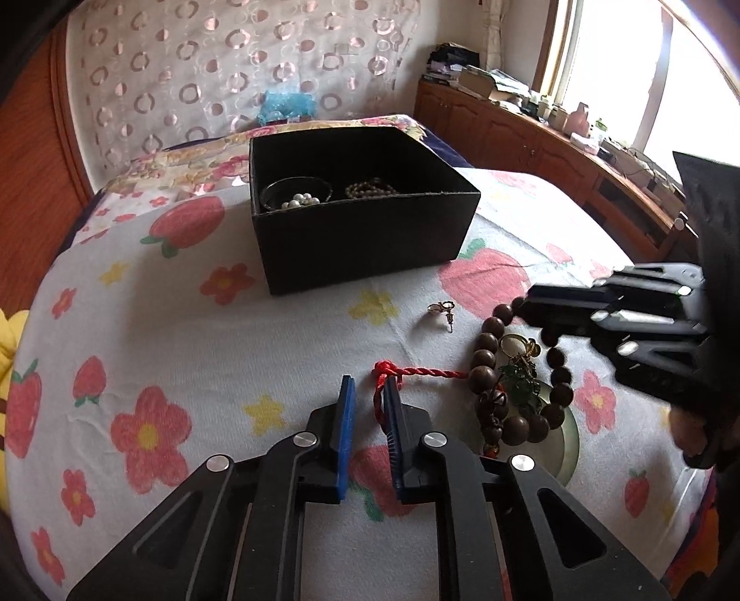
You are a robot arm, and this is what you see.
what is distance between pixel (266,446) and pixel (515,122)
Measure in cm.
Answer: 165.1 cm
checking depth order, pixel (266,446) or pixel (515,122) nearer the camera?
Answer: pixel (266,446)
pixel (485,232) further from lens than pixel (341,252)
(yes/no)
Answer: yes
